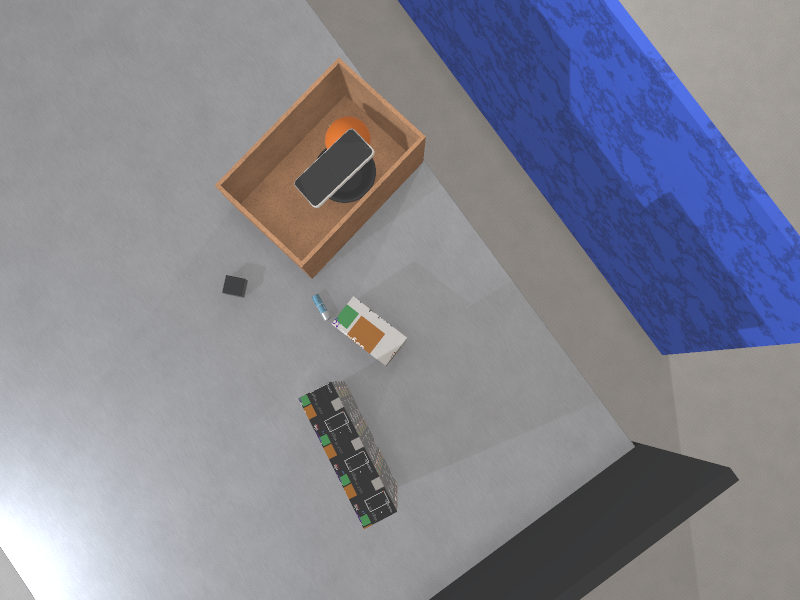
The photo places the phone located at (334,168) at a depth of 1.48 m.
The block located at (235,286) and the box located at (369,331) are 0.26 m apart.
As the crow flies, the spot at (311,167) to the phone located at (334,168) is 0.04 m.
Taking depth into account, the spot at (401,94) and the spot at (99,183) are 1.06 m apart.
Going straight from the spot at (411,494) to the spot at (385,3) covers 1.50 m.
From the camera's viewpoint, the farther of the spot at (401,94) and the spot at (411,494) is the spot at (401,94).
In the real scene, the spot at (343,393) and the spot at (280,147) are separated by 0.47 m, point to point.
